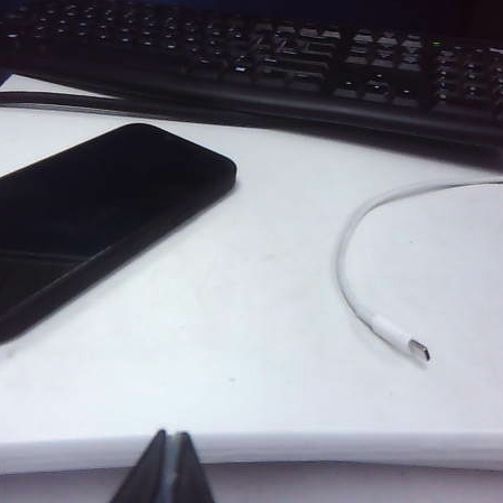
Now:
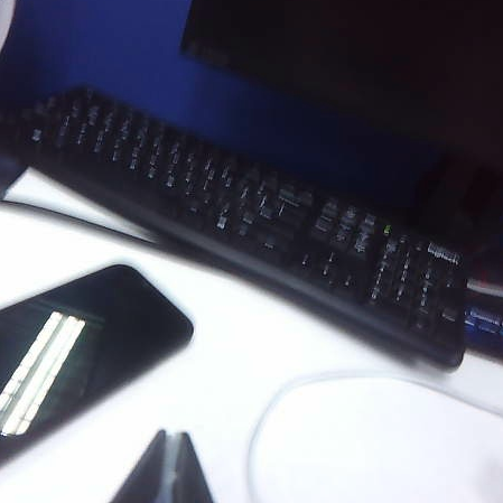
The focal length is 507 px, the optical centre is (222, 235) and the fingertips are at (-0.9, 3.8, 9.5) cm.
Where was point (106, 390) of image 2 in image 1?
[149, 238]
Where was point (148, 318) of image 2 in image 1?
[178, 165]
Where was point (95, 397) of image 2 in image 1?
[137, 245]
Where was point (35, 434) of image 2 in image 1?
[72, 285]
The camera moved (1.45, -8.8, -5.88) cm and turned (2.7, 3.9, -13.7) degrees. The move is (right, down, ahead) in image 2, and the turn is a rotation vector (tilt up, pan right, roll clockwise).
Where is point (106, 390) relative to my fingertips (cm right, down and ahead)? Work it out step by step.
In image 1: (149, 238)
Lens distortion: small
Without the rotation = (149, 238) rotated by (-2.7, -3.9, 13.7) degrees = (112, 240)
Disparity in y = 240 - 390 = -150 px
Pixels from centre = 240 - 235 = 5 px
Depth = (focal length * move down - pixels from centre * move ahead) / disparity = (507 * (-8.8) - 5 * (-5.88)) / (-150) = (-4461.6 - (-29.4)) / (-150) = -4432.2 / (-150) = 29.5 cm
Right of the camera = (x - centre x) * depth / focal length = (106 - 222) * 29.5 / 507 = -6.7 cm
Down from the camera = (y - centre y) * depth / focal length = (390 - 235) * 29.5 / 507 = 9.0 cm
Offset = (right, down, depth) - fingertips = (-6.7, 9.0, 29.5) - (-0.9, 3.8, 9.5) = (-5.8, 5.2, 20.0) cm
Between the fingers? no
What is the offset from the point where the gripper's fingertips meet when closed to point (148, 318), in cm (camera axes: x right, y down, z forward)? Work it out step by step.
In image 1: (178, 165)
Lens distortion: small
Without the rotation = (178, 165) rotated by (-2.7, -3.9, 13.7) degrees = (159, 176)
Disparity in y = 176 - 318 = -142 px
Pixels from centre = 176 - 235 = -59 px
Depth = (focal length * move down - pixels from centre * move ahead) / disparity = (507 * (-8.8) - (-59) * (-5.88)) / (-142) = (-4461.6 - 346.92) / (-142) = -4808.52 / (-142) = 33.9 cm
Right of the camera = (x - centre x) * depth / focal length = (148 - 222) * 33.9 / 507 = -4.9 cm
Down from the camera = (y - centre y) * depth / focal length = (318 - 235) * 33.9 / 507 = 5.5 cm
Offset = (right, down, depth) - fingertips = (-4.9, 5.5, 33.9) - (-0.9, 3.8, 9.5) = (-4.0, 1.7, 24.4) cm
Between the fingers? no
